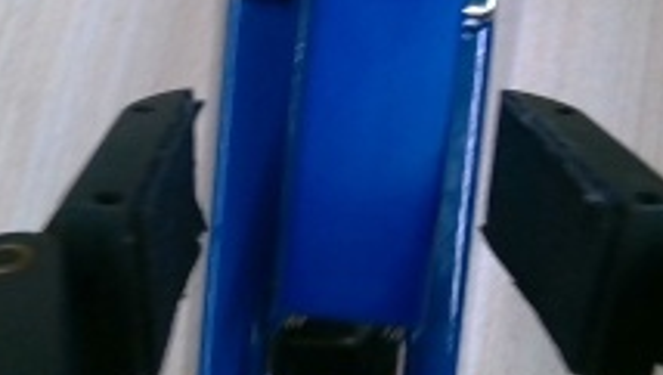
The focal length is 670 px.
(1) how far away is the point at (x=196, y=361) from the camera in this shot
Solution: The camera is 13.5 cm from the point at (x=196, y=361).
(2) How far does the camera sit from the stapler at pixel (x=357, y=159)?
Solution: The stapler at pixel (x=357, y=159) sits about 10.3 cm away.
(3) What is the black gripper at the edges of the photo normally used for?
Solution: It is used to grasp and hold objects.
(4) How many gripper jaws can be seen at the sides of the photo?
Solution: There are two gripper jaws.
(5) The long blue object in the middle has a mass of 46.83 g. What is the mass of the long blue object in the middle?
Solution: 46.83 g
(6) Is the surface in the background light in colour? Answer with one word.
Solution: Yes
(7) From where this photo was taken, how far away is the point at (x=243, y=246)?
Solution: The point at (x=243, y=246) sits about 13.0 cm away.
